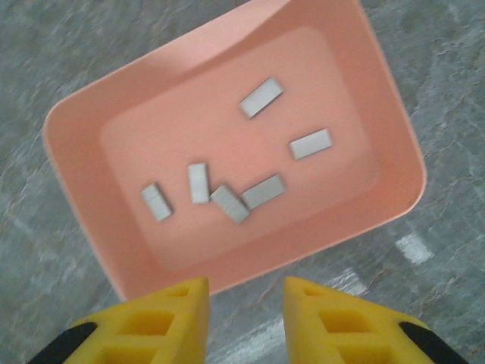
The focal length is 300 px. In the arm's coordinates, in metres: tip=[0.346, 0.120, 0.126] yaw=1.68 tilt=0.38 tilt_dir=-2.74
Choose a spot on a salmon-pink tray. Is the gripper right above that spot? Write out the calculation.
Salmon-pink tray: pixel (83, 197)
Spot straight below the gripper: (264, 216)
Error right in the picture ≈ -0.104 m
Error up in the picture ≈ 0.017 m
Picture right, in the arm's axes = (cos(yaw), sin(yaw)) = (cos(1.68), sin(1.68)) = (-0.109, 0.994)
Picture up, in the arm's axes = (-sin(yaw), cos(yaw)) = (-0.994, -0.109)
Move = error right × picture right + error up × picture up = -0.104 × (-0.109, 0.994) + 0.017 × (-0.994, -0.109) = (-0.006, -0.105) m
New position = tip + move = (0.346, 0.120) + (-0.006, -0.105) = (0.340, 0.015) m
Length of the move = √((-0.006)² + (-0.105)²) = 0.105 m
Lined up (within 0.02 m)? 0.105 ≥ 0.02, so no
